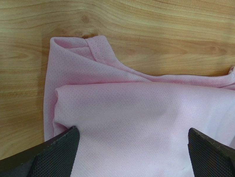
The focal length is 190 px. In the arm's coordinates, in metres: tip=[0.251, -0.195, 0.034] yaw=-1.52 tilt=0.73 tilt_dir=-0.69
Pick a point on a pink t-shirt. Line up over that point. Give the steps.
Pink t-shirt: at (150, 110)
Going straight down, the gripper lands at: (119, 122)
Error right in the image ≈ 0.031 m
Error up in the image ≈ 0.004 m
Image right, in the arm's axes = (cos(yaw), sin(yaw)) = (cos(-1.52), sin(-1.52)) = (0.051, -0.999)
Image up, in the arm's axes = (-sin(yaw), cos(yaw)) = (0.999, 0.051)
Move = error right · image right + error up · image up = 0.031 · (0.051, -0.999) + 0.004 · (0.999, 0.051) = (0.006, -0.031) m
Target = tip + move = (0.251, -0.195) + (0.006, -0.031) = (0.257, -0.226) m
Distance to move = √(0.006² + (-0.031)²) = 0.032 m
Lined up to begin with (within 0.02 m)? 0.032 ≥ 0.02, so no
